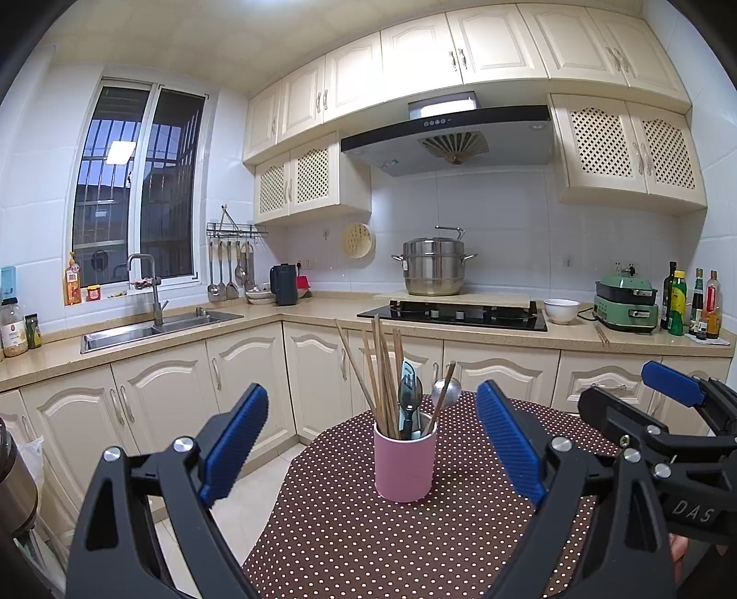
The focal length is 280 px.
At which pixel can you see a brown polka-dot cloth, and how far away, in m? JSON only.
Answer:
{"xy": [369, 544], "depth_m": 0.239}

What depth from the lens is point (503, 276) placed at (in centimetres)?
128.7

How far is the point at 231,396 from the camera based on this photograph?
3.548 ft

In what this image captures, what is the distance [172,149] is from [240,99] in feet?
2.040

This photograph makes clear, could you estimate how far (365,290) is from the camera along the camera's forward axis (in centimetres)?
172.1

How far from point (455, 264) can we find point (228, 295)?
4.348 feet

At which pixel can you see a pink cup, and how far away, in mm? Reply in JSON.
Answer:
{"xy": [406, 466], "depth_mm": 300}

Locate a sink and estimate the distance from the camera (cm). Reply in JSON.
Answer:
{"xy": [152, 327], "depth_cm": 102.1}

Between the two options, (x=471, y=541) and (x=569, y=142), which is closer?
(x=471, y=541)

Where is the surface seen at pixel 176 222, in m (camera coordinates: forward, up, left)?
(1.345, 0.513, 1.159)

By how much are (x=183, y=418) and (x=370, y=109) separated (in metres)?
1.554

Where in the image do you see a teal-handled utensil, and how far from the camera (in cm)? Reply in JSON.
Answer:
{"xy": [408, 371], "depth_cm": 37.9}

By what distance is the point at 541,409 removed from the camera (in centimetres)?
49.4

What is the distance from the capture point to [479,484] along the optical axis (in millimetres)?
326

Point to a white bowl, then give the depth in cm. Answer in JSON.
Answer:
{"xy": [561, 310], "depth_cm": 84.2}

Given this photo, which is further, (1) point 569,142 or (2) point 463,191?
(2) point 463,191

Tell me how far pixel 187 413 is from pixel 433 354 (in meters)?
0.967

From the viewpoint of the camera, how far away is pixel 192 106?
1233 millimetres

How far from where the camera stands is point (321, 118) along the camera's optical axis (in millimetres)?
1211

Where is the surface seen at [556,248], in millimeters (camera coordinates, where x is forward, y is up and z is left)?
(1117, 286, -880)

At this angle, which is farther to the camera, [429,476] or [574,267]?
[574,267]

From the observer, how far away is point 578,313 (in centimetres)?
100.3

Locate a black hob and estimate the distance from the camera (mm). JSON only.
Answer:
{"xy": [452, 316], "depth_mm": 1032}
